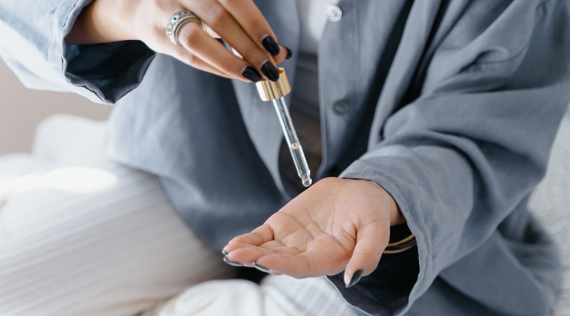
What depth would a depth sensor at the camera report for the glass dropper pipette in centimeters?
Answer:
Maybe 43.8cm.
